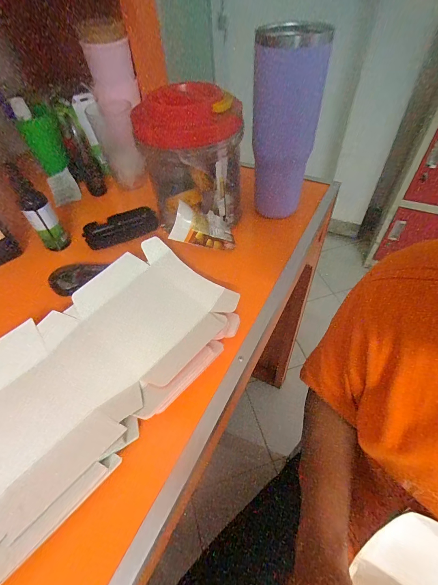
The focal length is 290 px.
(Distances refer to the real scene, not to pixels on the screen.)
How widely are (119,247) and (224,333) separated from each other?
0.771ft

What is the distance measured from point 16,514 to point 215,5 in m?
0.612

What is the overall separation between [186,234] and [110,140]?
26.9cm

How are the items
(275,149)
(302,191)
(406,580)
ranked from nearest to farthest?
1. (406,580)
2. (275,149)
3. (302,191)

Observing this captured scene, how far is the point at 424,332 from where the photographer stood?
199 millimetres

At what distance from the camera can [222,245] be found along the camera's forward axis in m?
0.405

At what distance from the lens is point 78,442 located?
0.258 m

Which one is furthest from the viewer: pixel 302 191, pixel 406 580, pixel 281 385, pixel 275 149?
pixel 281 385

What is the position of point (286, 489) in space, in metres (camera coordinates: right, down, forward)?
(0.147, 0.425, 0.603)

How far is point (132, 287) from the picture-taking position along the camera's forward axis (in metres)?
0.373

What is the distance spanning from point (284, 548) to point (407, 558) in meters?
0.364

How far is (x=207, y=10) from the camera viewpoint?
424mm

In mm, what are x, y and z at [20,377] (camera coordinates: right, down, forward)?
(-207, 89, 302)

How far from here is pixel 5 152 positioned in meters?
0.541

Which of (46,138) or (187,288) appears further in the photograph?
(46,138)

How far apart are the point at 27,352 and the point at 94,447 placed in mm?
136

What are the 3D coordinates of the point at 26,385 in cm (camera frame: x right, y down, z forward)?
(-20.0, 9.7, 30.0)

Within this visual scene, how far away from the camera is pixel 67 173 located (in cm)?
56.6

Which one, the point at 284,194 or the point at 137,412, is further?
the point at 284,194

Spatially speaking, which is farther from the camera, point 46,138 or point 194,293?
point 46,138

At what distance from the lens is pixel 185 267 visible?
37.5 centimetres

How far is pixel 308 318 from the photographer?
1.394 metres

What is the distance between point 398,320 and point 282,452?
3.344 feet
